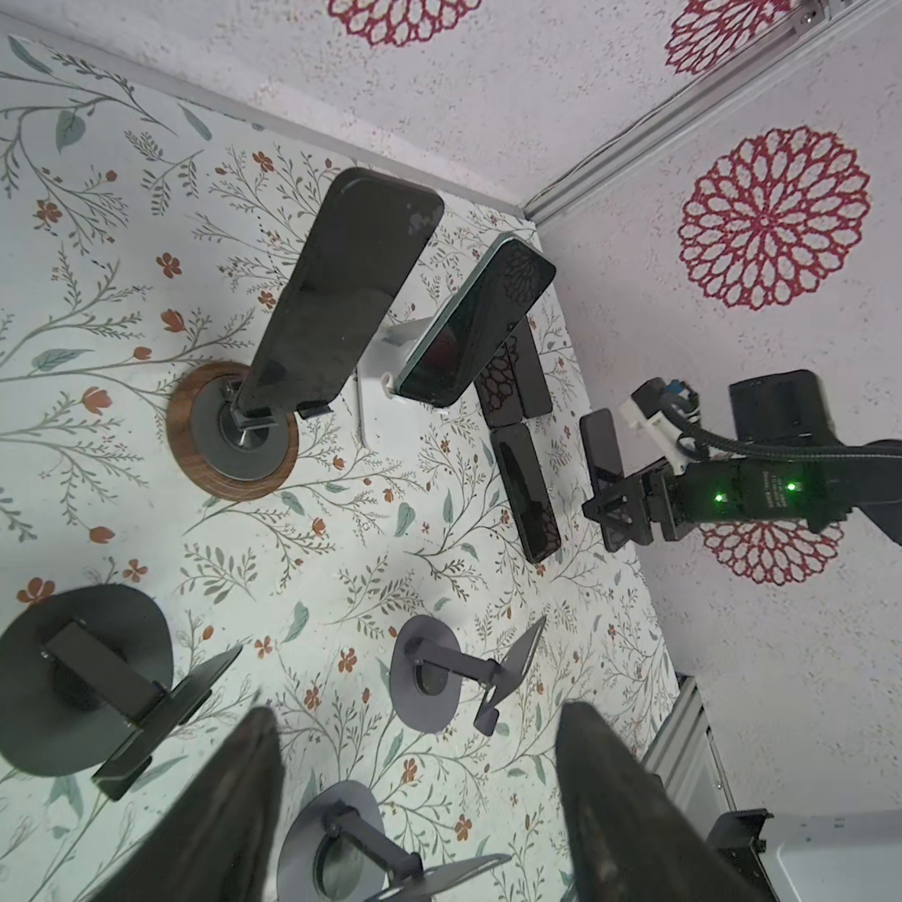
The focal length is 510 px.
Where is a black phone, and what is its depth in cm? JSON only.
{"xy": [512, 446], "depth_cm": 59.4}
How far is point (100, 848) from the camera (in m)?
0.254
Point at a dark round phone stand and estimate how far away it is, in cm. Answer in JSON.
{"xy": [85, 706], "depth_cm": 26.0}
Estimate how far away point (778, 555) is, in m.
0.710
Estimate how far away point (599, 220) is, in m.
0.811
